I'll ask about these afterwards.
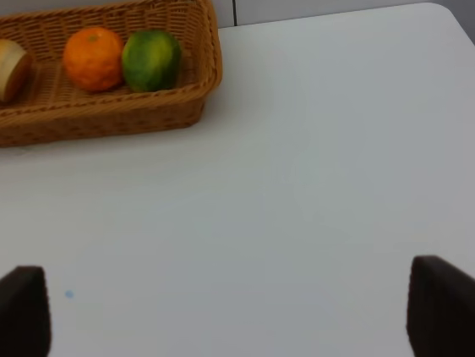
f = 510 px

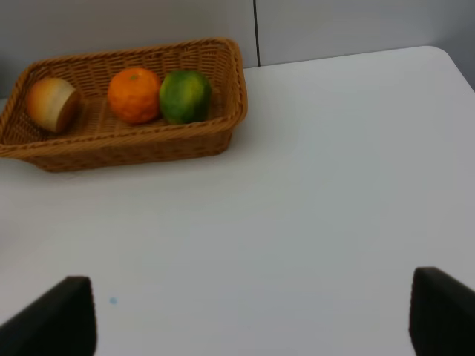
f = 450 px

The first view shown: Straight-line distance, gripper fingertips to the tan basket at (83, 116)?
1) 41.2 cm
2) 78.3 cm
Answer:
1
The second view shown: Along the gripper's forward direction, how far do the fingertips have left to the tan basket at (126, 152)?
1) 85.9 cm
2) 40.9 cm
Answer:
2
